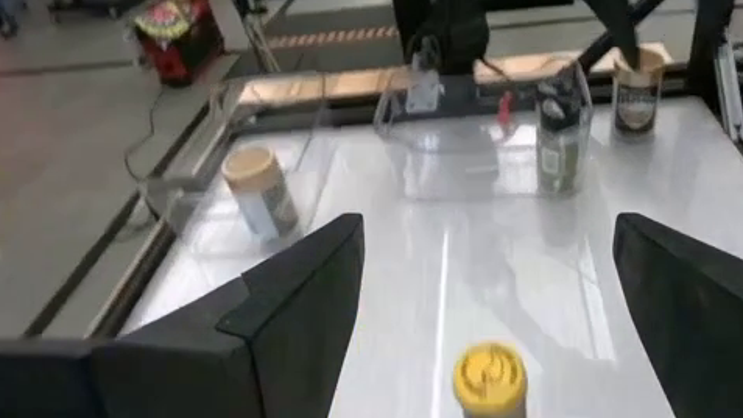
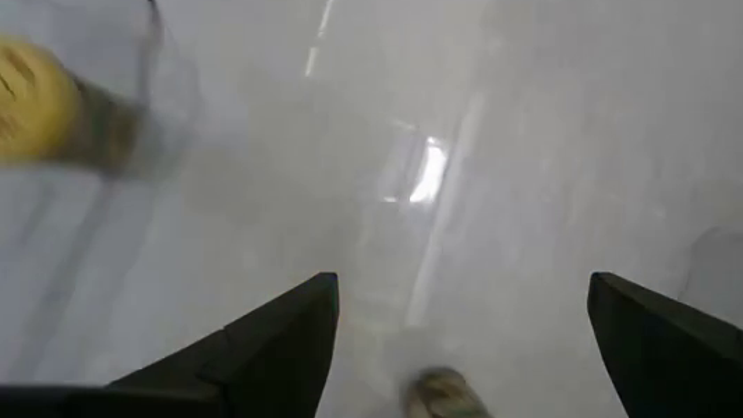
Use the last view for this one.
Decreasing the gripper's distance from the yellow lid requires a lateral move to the left.
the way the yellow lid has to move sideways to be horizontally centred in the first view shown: left.
